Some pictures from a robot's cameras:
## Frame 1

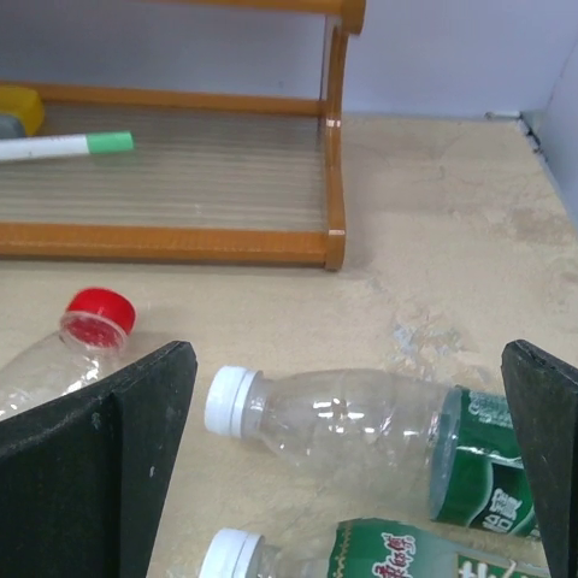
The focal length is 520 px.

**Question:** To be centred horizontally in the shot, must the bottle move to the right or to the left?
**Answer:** Left

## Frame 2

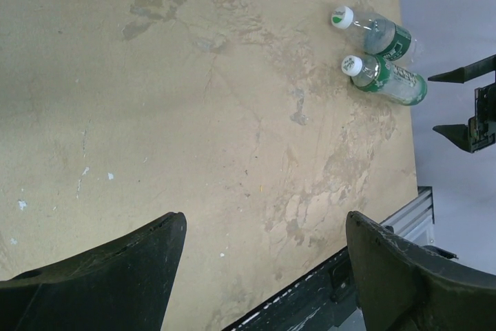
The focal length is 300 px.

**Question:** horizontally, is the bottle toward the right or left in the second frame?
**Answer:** Right

